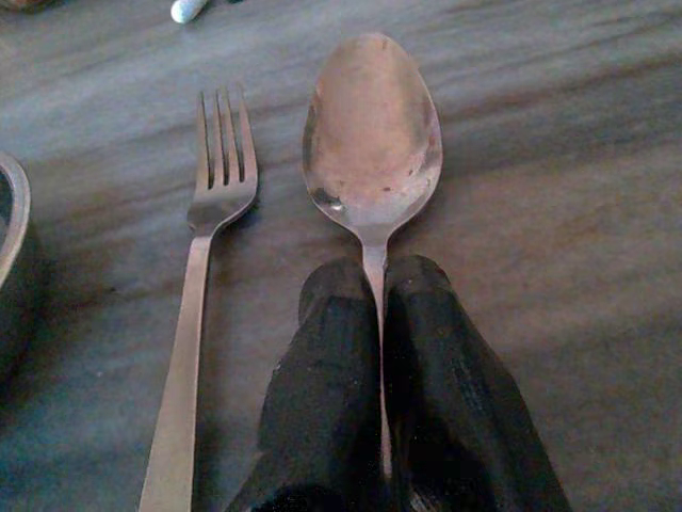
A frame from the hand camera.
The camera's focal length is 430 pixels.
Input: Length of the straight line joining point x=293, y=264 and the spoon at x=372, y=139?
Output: 0.043 m
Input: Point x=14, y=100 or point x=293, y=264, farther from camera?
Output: point x=14, y=100
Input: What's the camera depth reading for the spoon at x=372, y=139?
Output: 0.125 m
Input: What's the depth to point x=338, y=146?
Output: 0.126 m
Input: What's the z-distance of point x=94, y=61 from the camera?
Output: 0.244 m
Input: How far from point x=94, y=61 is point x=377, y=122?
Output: 0.206 m
